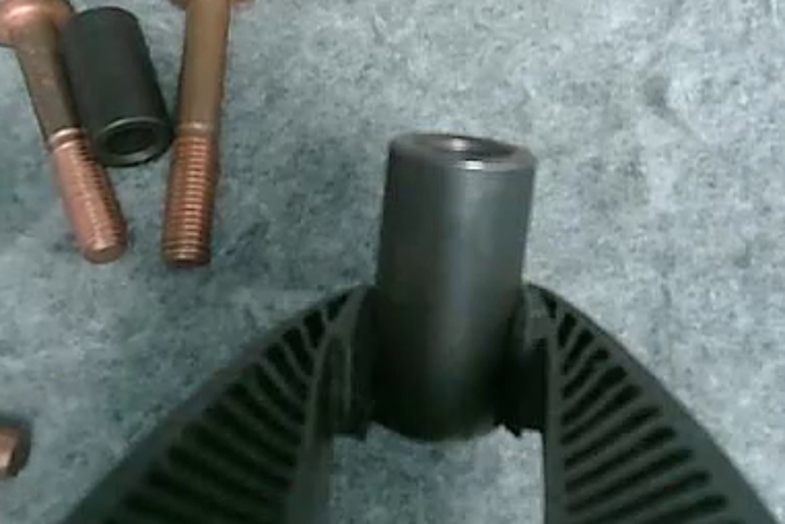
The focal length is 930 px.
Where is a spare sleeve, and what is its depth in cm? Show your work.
Position in the image: (116, 85)
Edge pixels: (87, 9), (139, 163)
Span in pixels = √((139 − 87)² + (163 − 9)²) = 163 px
Actual span ≈ 3.8 cm
Distance from the camera = focal length × actual span / span in pixels = 930 × 3.8 / 163 = 21.7 cm
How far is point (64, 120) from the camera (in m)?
0.21
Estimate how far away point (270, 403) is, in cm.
9.9
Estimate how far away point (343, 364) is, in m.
0.11
